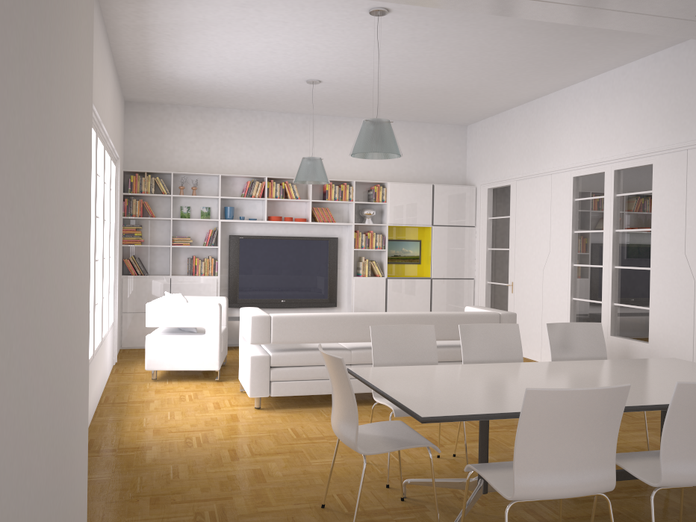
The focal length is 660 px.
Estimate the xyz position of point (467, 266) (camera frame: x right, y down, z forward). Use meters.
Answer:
(1.89, 0.08, 10.53)

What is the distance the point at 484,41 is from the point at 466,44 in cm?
19

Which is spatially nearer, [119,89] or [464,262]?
[119,89]

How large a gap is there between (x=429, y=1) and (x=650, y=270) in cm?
371

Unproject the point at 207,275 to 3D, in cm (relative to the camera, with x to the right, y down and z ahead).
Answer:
(-202, 21, 953)

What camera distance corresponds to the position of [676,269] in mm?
6457

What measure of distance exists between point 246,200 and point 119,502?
6536 mm

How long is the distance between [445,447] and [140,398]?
3.01 metres

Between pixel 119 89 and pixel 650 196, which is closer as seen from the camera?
pixel 650 196

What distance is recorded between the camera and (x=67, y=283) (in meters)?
2.60

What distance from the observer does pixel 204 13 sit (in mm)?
5795

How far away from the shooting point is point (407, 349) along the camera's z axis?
4.59 metres

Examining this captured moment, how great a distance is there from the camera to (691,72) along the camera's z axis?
6305 mm

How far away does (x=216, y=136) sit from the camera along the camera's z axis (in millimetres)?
9800

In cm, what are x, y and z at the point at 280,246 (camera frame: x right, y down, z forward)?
(-102, -21, 993)

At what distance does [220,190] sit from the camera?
9.47 m

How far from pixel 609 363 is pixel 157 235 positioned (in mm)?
6874

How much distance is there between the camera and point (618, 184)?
736 cm

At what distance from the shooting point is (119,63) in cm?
744

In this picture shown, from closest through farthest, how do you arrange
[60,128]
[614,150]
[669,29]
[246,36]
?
[60,128] → [669,29] → [246,36] → [614,150]

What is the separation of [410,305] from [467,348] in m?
5.60

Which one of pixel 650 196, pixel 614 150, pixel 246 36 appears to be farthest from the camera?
pixel 614 150

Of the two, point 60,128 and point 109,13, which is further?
point 109,13
